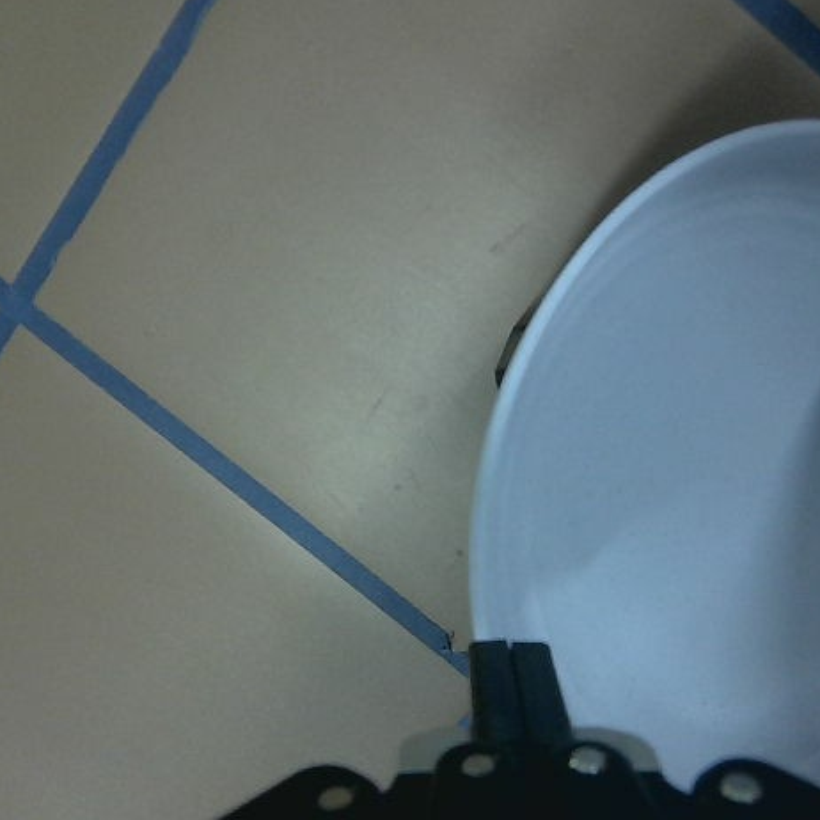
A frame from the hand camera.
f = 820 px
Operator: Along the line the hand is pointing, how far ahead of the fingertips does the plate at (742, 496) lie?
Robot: 7.8 centimetres
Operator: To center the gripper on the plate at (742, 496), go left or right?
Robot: right
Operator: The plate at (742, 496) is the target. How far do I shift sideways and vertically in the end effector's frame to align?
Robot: right by 7.2 centimetres, up by 2.1 centimetres
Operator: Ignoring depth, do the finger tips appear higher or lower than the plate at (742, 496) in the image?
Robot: lower
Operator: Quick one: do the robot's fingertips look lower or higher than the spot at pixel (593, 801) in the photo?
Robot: higher
